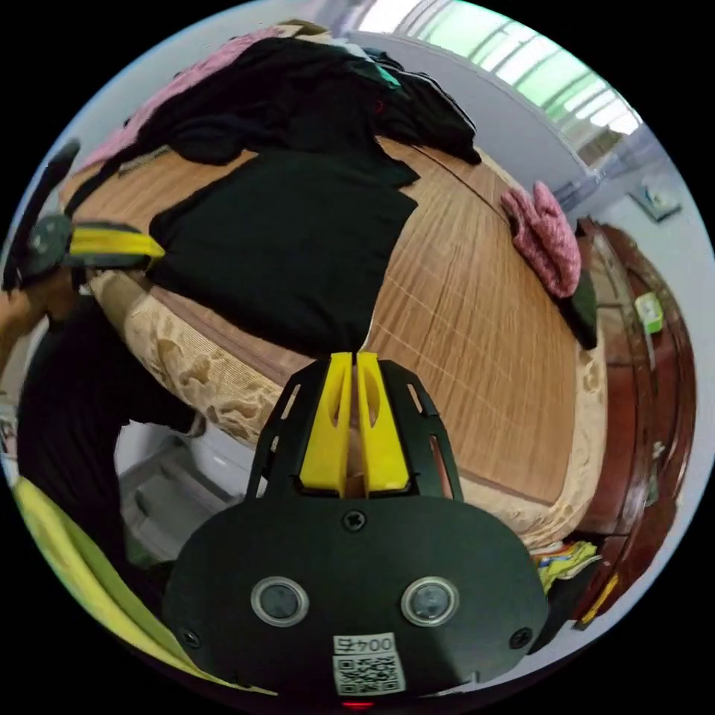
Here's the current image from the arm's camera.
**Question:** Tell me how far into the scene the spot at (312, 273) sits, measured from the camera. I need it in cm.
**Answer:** 16.0 centimeters.

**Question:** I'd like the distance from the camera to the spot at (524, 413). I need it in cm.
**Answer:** 26.6 centimeters.

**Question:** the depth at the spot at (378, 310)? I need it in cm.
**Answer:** 20.7 centimeters.

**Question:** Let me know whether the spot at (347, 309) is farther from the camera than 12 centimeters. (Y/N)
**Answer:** Y.

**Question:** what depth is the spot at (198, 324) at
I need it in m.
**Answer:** 0.146 meters.

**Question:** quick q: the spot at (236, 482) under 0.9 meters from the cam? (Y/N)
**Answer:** Y.

